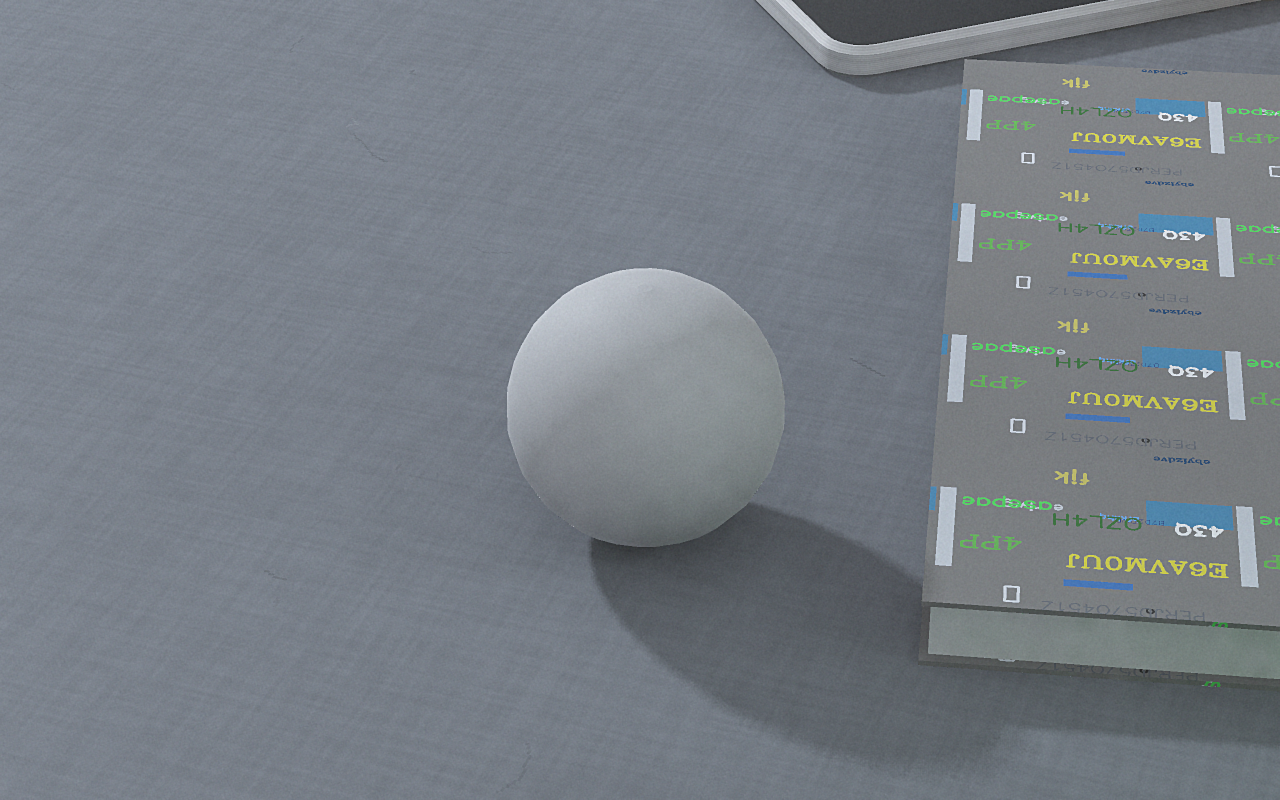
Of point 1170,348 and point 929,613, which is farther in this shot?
point 1170,348

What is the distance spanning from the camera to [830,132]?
0.659 meters

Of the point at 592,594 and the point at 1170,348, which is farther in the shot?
the point at 1170,348

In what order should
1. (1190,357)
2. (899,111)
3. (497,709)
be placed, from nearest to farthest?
(497,709) < (1190,357) < (899,111)

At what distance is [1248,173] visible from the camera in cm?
61.4

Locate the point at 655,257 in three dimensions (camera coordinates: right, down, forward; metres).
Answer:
(0.003, -0.029, 0.613)

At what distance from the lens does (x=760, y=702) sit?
19.37 inches

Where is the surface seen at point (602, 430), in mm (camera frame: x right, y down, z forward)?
(-6, 5, 499)

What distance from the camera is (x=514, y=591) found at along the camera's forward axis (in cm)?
51.8

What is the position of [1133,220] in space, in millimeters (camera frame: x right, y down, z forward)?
(98, -36, 598)

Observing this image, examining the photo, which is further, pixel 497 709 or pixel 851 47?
pixel 851 47

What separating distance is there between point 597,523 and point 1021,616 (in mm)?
73

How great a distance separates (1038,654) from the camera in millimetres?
498

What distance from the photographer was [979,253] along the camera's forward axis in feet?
1.928

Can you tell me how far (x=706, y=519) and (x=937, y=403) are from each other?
0.056m

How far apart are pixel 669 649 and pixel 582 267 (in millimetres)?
128

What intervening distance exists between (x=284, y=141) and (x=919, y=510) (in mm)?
191

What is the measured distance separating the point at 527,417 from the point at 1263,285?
157 millimetres

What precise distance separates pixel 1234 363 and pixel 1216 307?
0.065 ft

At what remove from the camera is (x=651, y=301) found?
1.659 ft

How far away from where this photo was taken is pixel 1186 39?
696 mm

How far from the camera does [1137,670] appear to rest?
49.7cm

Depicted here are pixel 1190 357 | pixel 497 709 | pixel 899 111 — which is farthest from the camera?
pixel 899 111
